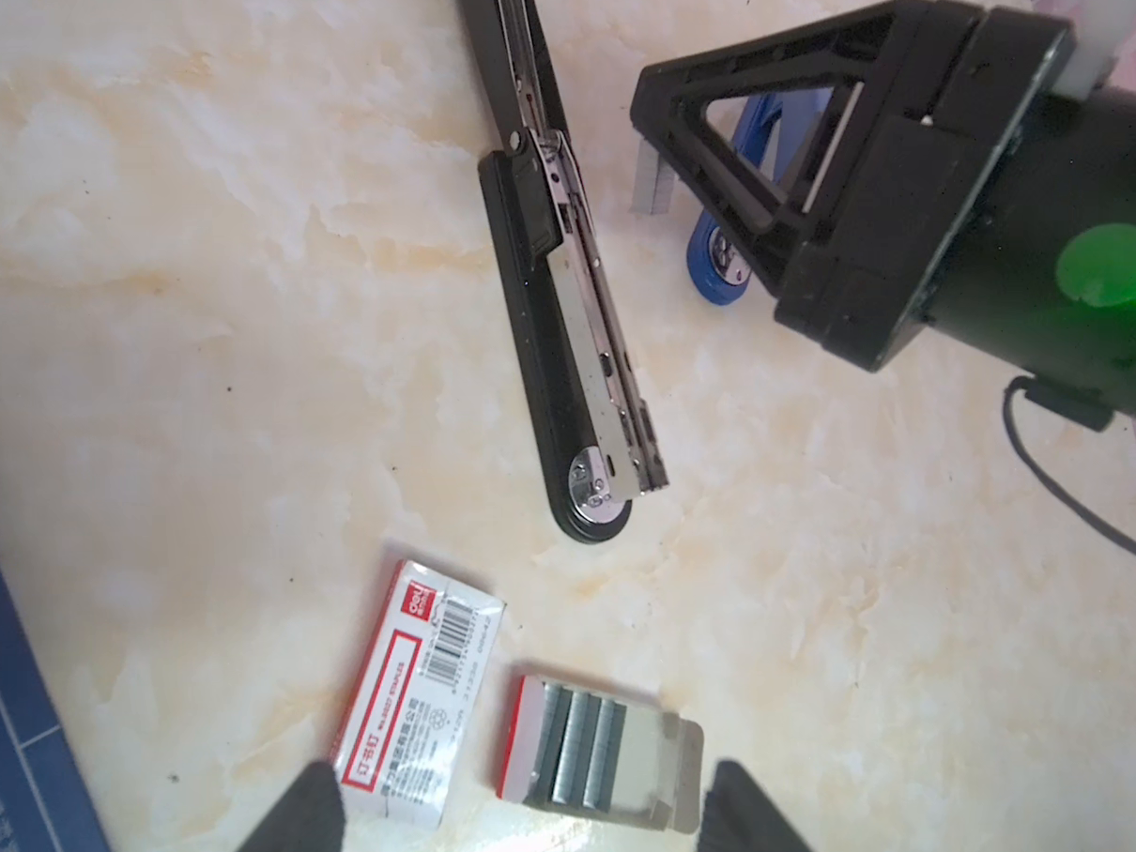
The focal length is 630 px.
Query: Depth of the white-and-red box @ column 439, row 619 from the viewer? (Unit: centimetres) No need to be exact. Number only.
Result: 21
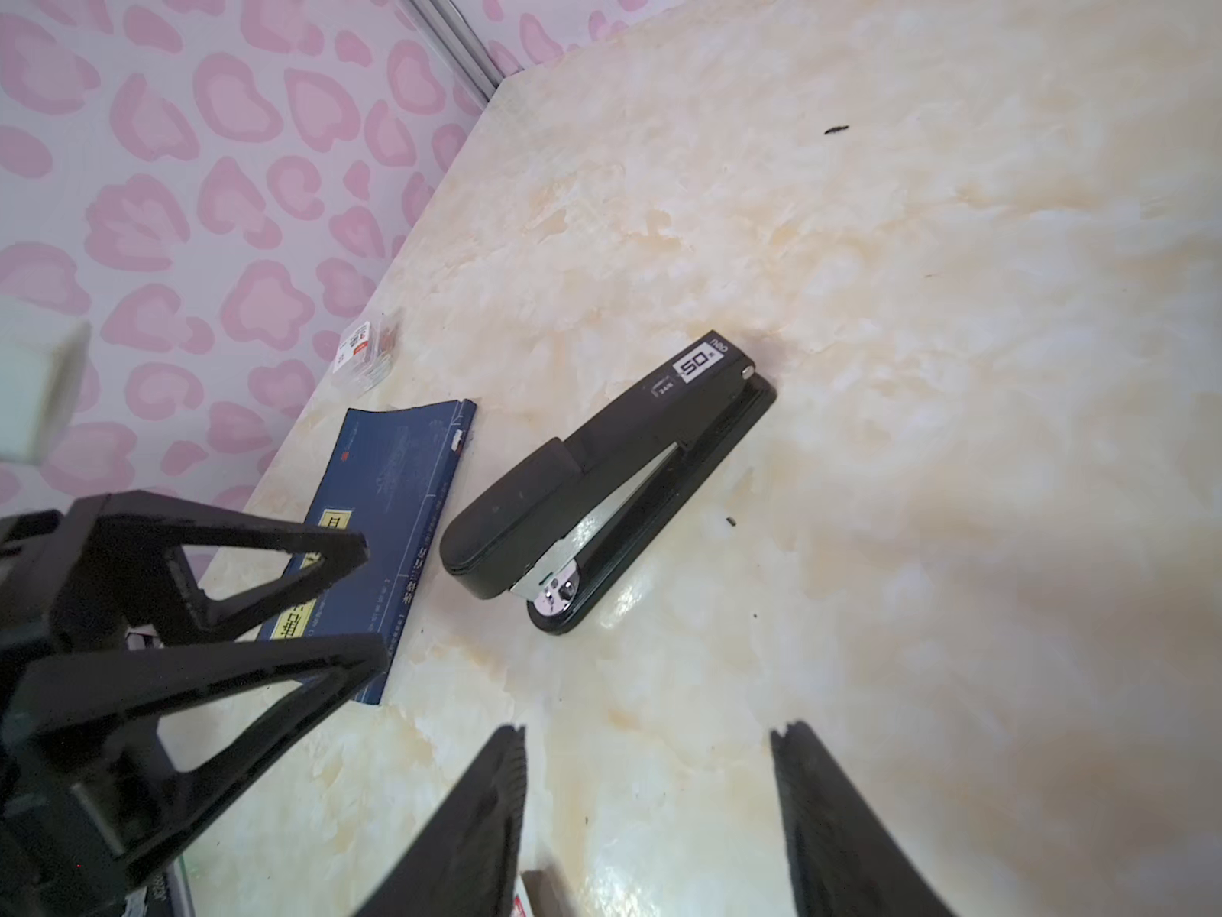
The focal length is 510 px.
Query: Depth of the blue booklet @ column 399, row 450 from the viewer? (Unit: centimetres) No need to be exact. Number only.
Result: 37
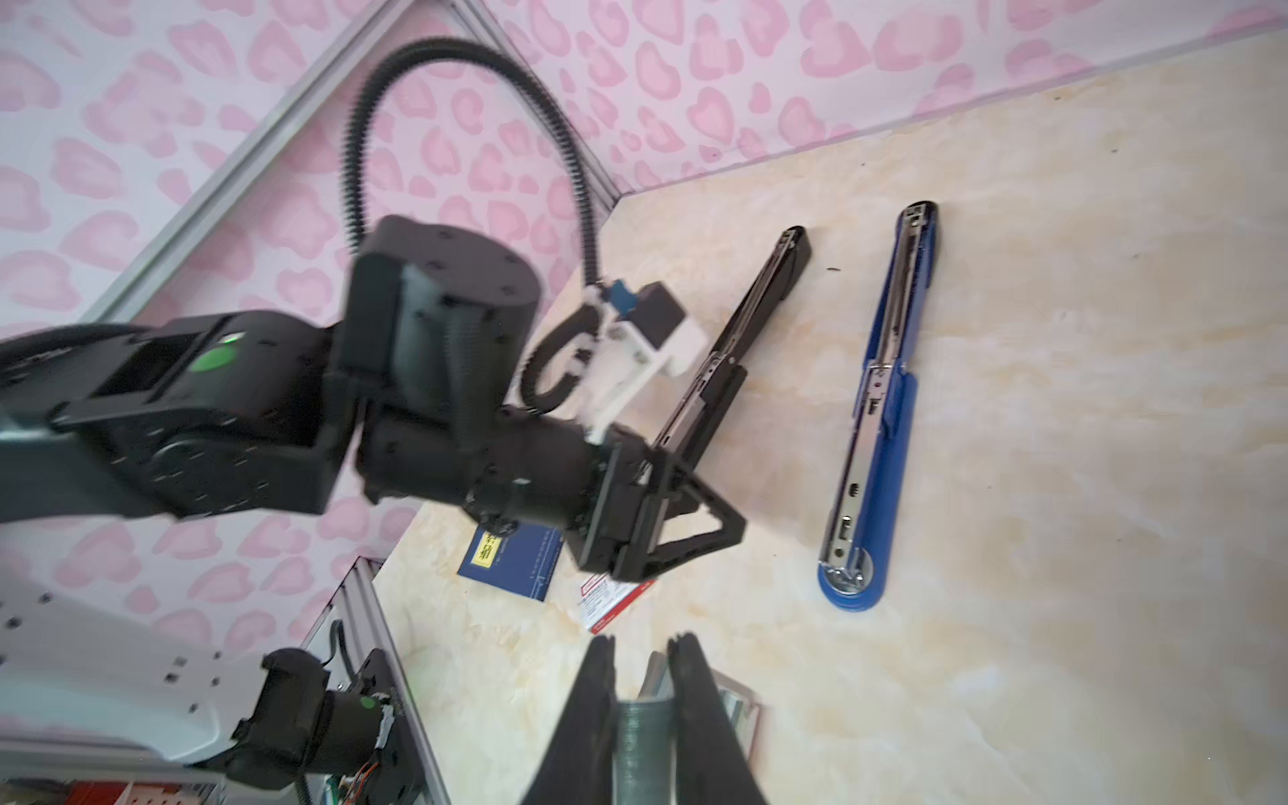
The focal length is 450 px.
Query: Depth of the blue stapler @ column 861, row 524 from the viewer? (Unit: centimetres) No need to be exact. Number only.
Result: 27
